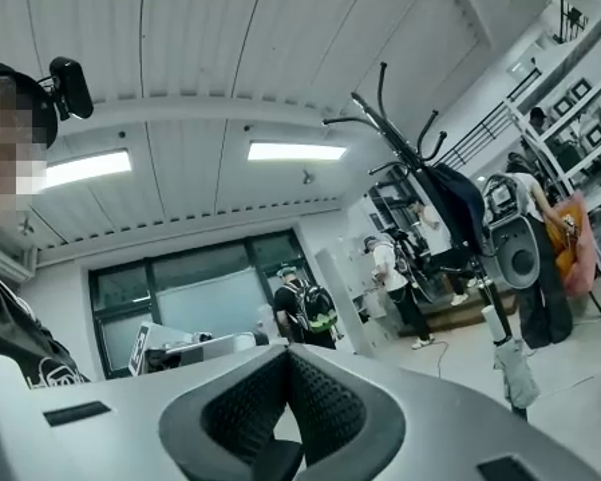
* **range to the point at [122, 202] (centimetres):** 182
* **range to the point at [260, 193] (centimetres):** 297
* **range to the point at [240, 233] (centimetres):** 326
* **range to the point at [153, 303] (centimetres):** 237
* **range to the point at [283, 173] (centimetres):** 276
